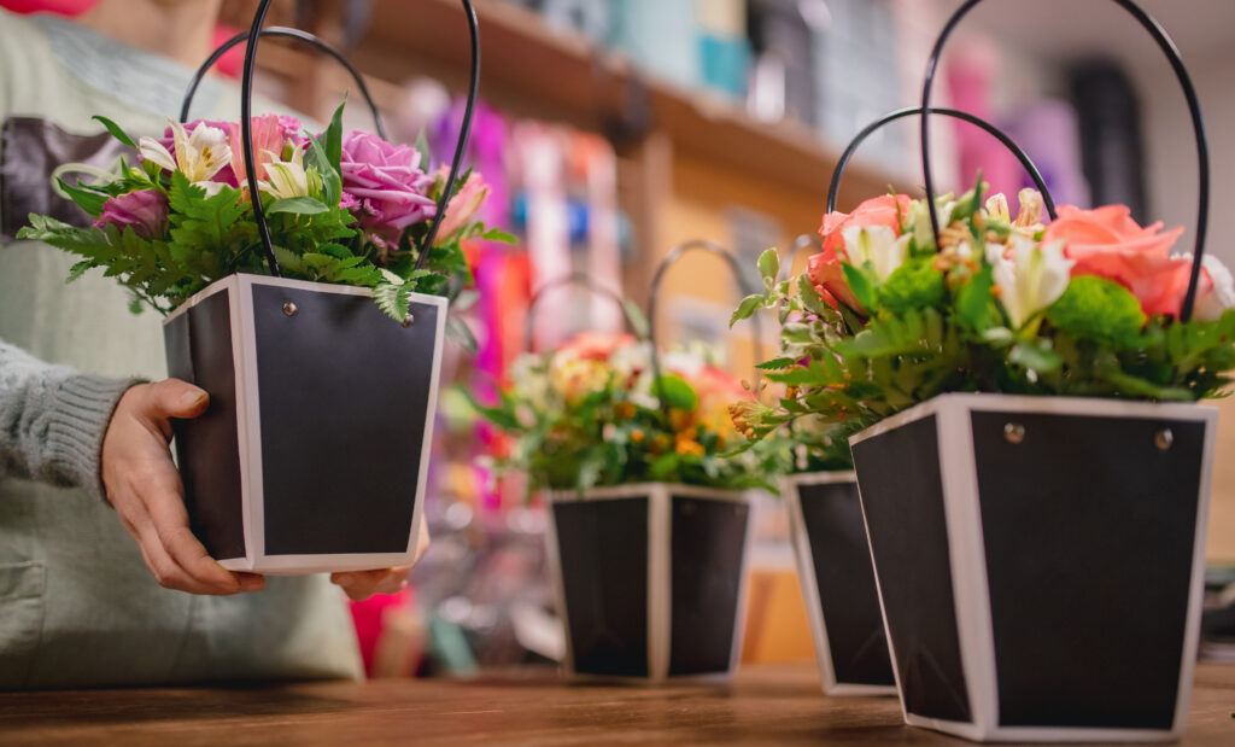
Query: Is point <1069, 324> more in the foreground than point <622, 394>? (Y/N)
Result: Y
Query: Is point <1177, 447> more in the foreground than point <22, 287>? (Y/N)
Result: Y
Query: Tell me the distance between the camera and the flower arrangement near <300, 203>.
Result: Its depth is about 763 mm.
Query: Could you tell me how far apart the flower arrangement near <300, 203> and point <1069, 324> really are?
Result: Roughly 391 mm.
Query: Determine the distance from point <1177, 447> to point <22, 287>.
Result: About 770 mm, straight-line.
